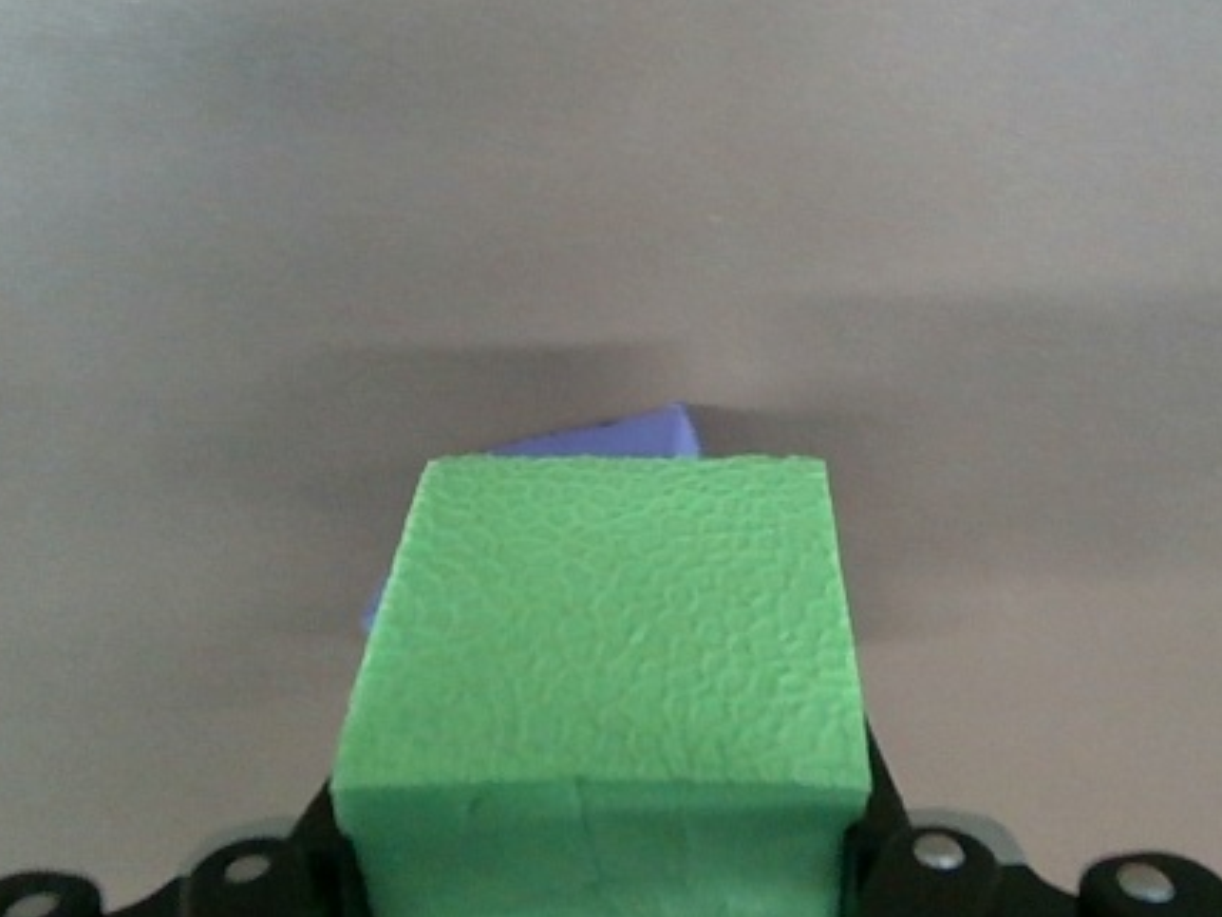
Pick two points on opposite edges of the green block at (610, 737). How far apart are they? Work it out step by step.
Actual size: about 5.7 cm
Edges: (343, 737), (864, 737)
Size in the image = 864 - 343 = 521 px
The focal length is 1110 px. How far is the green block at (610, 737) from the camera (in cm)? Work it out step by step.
Depth = focal length * actual size / size in the image = 1110 * 5.7 / 521 = 12.1 cm
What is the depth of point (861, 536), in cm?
26.5
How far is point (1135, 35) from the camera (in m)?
0.218
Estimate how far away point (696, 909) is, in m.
0.120
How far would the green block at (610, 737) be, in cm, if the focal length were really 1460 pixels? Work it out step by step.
Depth = focal length * actual size / size in the image = 1460 * 5.7 / 521 = 16.0 cm
